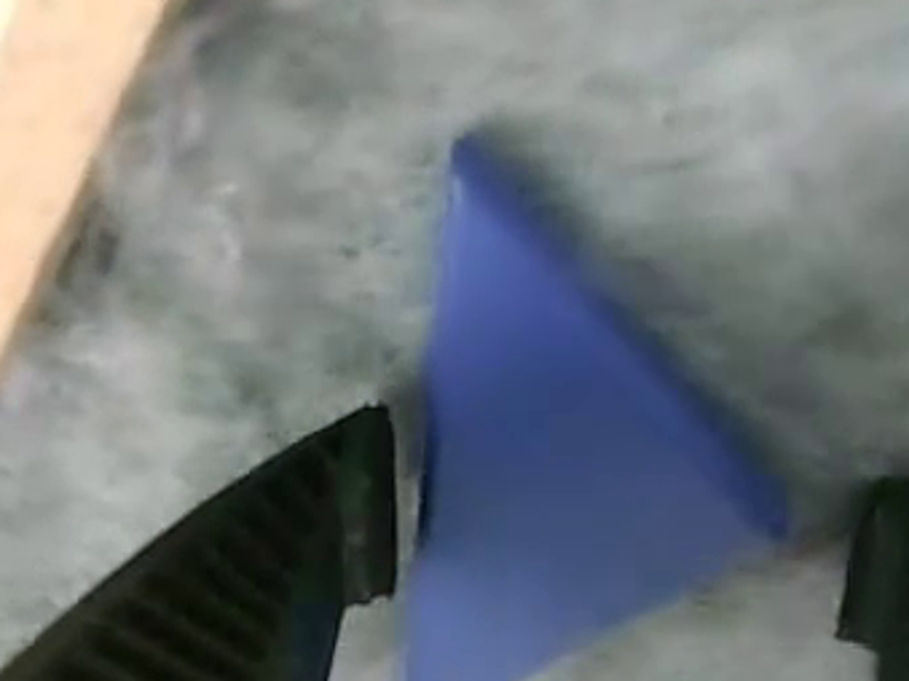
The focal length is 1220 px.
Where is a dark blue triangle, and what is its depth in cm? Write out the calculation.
Location: (559, 446)
Edge pixels: (426, 430), (765, 461)
Apparent size = √((765 − 426)² + (461 − 430)²) = 340 px
Actual size ≈ 3.4 cm
Depth = focal length × actual size / apparent size = 1220 × 3.4 / 340 = 12.2 cm
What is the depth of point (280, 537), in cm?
10.6
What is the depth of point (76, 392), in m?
0.128
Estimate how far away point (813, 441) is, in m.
0.118
